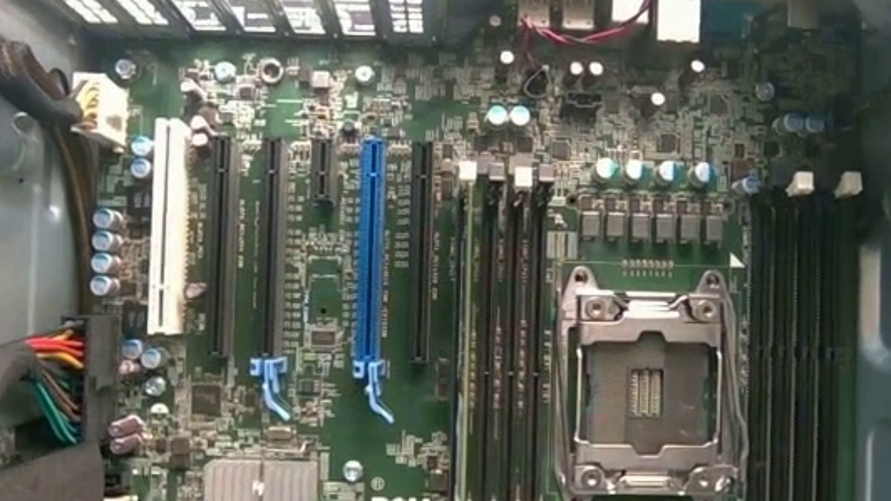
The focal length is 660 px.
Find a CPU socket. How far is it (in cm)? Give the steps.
Location: (643, 381)
Opposite edges: (645, 494), (647, 291)
Apparent span = √((647 - 645)² + (494 - 291)²) = 203 px
Real span ≈ 8.4 cm
Depth = focal length · real span / apparent span = 660 · 8.4 / 203 = 27.3 cm
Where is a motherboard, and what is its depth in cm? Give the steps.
Location: (528, 289)
Opposite edges: (123, 347), (853, 342)
Apparent span = √((853 - 123)² + (347 - 342)²) = 730 px
Real span ≈ 30.5 cm
Depth = focal length · real span / apparent span = 660 · 30.5 / 730 = 27.6 cm
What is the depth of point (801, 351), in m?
0.28
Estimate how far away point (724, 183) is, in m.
0.28
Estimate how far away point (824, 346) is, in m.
0.28
